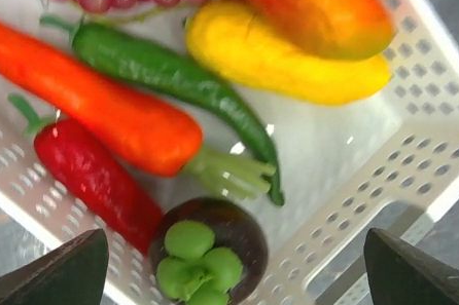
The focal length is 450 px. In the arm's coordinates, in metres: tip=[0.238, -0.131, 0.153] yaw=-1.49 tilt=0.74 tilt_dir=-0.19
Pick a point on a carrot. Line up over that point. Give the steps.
Carrot: pixel (153, 136)
Where the gripper would land: (185, 175)
Error right in the image ≈ -0.020 m
Error up in the image ≈ 0.028 m
Image right, in the arm's axes = (cos(yaw), sin(yaw)) = (cos(-1.49), sin(-1.49)) = (0.081, -0.997)
Image up, in the arm's axes = (-sin(yaw), cos(yaw)) = (0.997, 0.081)
Move = error right × image right + error up × image up = -0.020 × (0.081, -0.997) + 0.028 × (0.997, 0.081) = (0.026, 0.022) m
Target = tip + move = (0.238, -0.131) + (0.026, 0.022) = (0.264, -0.109) m
Distance to move = √(0.026² + 0.022²) = 0.034 m
Lined up before the move (within 0.02 m)? 0.034 ≥ 0.02, so no
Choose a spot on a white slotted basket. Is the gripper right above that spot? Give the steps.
White slotted basket: pixel (405, 146)
Where the gripper would land: (185, 175)
Error right in the image ≈ 0.146 m
Error up in the image ≈ 0.016 m
Image right, in the arm's axes = (cos(yaw), sin(yaw)) = (cos(-1.49), sin(-1.49)) = (0.081, -0.997)
Image up, in the arm's axes = (-sin(yaw), cos(yaw)) = (0.997, 0.081)
Move = error right × image right + error up × image up = 0.146 × (0.081, -0.997) + 0.016 × (0.997, 0.081) = (0.028, -0.144) m
Target = tip + move = (0.238, -0.131) + (0.028, -0.144) = (0.266, -0.275) m
Distance to move = √(0.028² + (-0.144)²) = 0.147 m
Lined up (within 0.02 m)? 0.147 ≥ 0.02, so no
